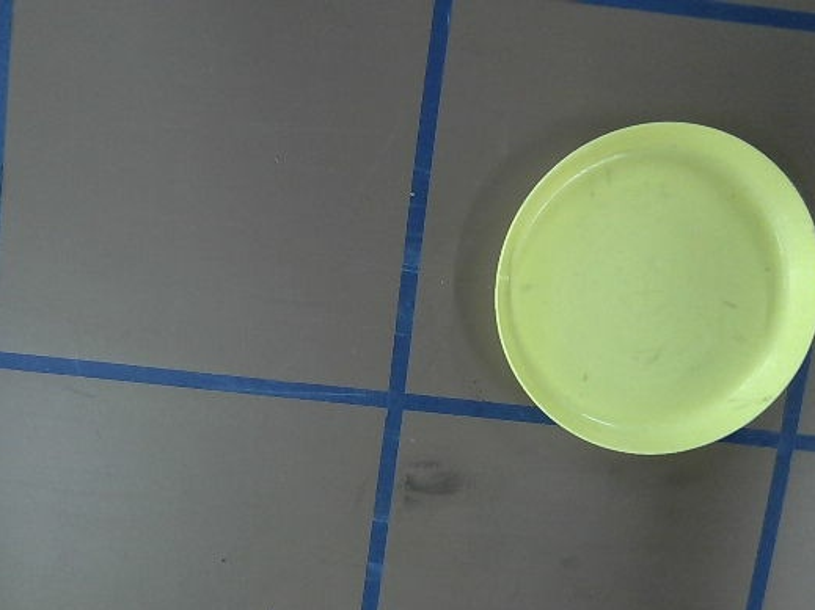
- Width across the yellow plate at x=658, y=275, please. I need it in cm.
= 18.4
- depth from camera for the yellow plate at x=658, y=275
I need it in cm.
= 41.9
